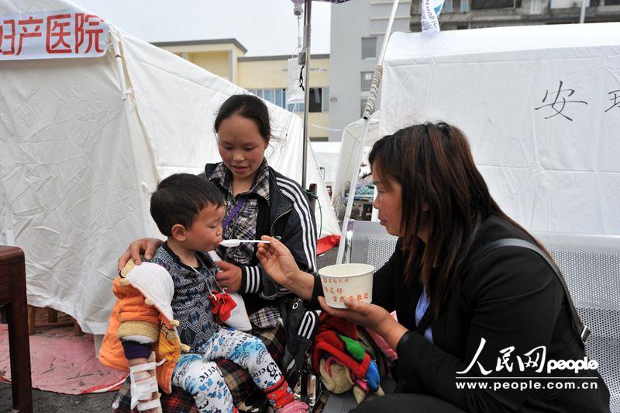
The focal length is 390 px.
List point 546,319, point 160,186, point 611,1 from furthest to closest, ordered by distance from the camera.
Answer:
point 611,1
point 160,186
point 546,319

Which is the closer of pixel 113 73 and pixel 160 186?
pixel 160 186

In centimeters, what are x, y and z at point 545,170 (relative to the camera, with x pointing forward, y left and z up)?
(391, -236, 36)

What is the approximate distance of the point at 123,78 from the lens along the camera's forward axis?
8.99 feet

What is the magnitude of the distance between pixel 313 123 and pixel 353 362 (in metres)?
24.5

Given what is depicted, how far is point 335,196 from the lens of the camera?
9.42 metres

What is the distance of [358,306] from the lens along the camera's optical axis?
1237 millimetres

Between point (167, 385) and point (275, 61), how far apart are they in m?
25.4

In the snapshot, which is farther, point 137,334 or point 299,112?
point 299,112

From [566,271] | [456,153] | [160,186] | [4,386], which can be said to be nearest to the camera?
[456,153]

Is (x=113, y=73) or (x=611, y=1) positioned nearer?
(x=113, y=73)

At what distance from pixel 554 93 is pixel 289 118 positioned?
3.59 meters

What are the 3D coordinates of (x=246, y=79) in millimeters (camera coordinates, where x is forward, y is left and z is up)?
(25469, 4160, 8243)

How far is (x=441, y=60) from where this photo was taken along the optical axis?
4.10m

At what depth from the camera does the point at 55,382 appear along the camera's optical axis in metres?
2.52

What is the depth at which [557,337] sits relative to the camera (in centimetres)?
103

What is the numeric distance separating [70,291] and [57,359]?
483 millimetres

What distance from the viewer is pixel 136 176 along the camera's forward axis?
9.06ft

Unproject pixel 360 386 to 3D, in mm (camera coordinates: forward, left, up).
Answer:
(1372, -178, -632)

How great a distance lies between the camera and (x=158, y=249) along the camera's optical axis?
143cm

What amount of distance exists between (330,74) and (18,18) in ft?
74.4

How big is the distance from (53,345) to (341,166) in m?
7.38

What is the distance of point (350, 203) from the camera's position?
3719 millimetres
